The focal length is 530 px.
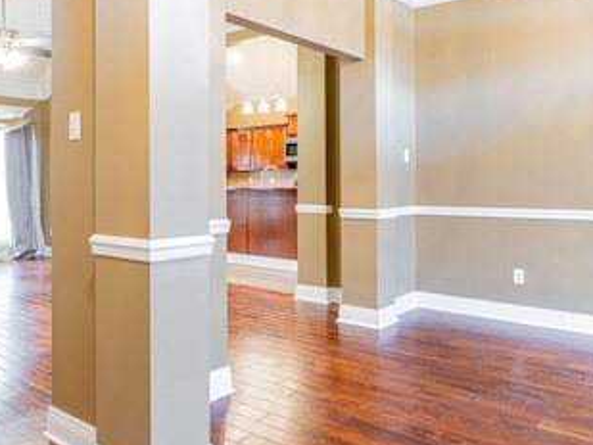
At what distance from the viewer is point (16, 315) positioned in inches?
166

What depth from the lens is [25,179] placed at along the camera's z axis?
23.9ft

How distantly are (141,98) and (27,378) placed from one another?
206 centimetres

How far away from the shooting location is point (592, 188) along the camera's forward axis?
15.2ft

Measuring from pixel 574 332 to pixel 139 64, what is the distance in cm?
414

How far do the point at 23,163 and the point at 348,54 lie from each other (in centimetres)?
544

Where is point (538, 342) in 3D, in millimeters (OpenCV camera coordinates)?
(1637, 819, 4367)

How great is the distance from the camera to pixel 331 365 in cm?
354

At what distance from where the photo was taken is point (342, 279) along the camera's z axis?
4.68m

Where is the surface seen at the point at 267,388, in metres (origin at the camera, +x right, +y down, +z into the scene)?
(-0.19, 0.92, 3.10)

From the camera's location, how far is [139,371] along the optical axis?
1.83m

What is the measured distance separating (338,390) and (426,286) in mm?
2339

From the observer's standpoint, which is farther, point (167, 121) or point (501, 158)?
point (501, 158)

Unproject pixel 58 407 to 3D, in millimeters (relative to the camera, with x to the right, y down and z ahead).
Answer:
(-1052, 820, 2240)

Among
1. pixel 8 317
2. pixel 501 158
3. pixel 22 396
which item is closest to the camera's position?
pixel 22 396

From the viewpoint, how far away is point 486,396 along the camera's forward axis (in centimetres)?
325

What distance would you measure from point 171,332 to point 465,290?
12.3ft

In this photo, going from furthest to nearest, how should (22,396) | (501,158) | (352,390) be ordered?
(501,158), (352,390), (22,396)

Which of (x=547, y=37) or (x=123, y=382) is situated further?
(x=547, y=37)

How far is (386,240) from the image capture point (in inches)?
183

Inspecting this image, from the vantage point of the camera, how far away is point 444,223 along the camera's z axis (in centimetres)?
518

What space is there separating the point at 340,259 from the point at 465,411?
7.07 ft
